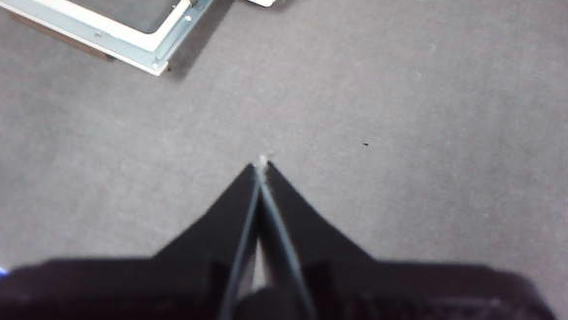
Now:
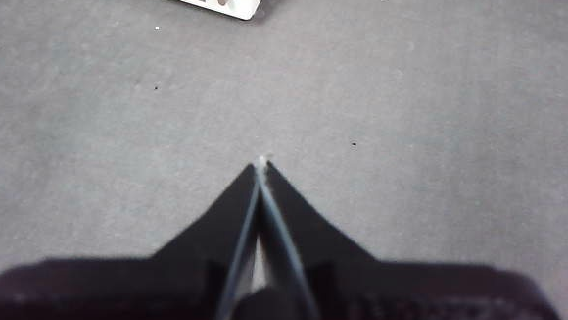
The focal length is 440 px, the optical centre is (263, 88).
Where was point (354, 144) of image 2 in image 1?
[365, 145]
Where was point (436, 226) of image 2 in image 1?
[442, 235]
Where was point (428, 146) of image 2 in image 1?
[441, 153]
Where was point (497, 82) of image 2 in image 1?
[517, 93]
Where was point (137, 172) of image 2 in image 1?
[145, 153]
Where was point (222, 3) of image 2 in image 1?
out of view
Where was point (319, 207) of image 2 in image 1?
[326, 206]
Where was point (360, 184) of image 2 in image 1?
[369, 185]
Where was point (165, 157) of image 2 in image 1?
[173, 141]
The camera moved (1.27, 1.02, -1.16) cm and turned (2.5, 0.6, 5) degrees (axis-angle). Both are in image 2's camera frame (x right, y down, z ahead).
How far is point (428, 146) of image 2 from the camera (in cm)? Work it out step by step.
Same point in image 1: (441, 153)
Lens distortion: small
With the camera's turn undone = (441, 153) rotated by (-2.5, -0.6, -5) degrees = (443, 157)
Shift in x = 443 - 428 = 15 px
Pixels from centre = 443 - 263 = 180 px
Depth = (focal length · move right - pixels from centre · move ahead) / shift = (440 · 1.27 - 180 · (-1.16)) / 15 = (558.8 - (-208.8)) / 15 = 767.6 / 15 = 51.2 cm
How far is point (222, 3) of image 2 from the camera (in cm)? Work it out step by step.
Same point in image 1: out of view, so can't triangulate
Estimated depth ≈ 54.4 cm
